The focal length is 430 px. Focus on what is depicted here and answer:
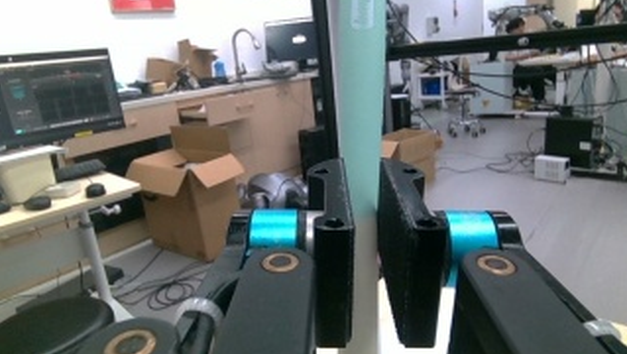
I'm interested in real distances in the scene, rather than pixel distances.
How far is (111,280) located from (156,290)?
0.918 feet

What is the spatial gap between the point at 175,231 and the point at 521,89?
4.18 metres

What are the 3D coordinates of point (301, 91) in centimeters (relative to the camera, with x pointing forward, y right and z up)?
(338.4, -9.2, 67.6)

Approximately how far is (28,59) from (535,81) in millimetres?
4792

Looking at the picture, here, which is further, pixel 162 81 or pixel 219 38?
pixel 219 38

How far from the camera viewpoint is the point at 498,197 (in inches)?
104.55

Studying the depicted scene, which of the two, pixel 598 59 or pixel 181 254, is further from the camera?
pixel 598 59

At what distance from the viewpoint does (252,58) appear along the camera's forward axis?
365.3 cm

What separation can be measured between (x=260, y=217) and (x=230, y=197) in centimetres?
228.9

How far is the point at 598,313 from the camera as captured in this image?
1497 mm

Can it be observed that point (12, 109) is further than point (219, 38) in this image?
No

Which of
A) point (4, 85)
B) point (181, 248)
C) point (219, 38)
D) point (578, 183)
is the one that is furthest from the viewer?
point (219, 38)

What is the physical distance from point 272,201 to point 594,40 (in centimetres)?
189.3

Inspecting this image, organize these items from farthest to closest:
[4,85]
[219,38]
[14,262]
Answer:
[219,38], [14,262], [4,85]

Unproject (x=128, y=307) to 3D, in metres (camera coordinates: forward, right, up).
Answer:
(1.905, -0.822, -0.582)

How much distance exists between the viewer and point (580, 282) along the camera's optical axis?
5.539 feet

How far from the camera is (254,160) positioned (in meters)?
2.94

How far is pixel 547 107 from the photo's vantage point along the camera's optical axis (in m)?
4.69

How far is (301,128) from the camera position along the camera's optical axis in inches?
133.37

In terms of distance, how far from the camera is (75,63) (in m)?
1.62

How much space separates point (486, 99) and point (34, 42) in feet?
14.41

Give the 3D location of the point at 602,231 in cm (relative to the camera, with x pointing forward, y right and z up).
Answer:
(207.0, 142.8, -26.8)

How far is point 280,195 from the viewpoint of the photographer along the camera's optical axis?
2537 millimetres
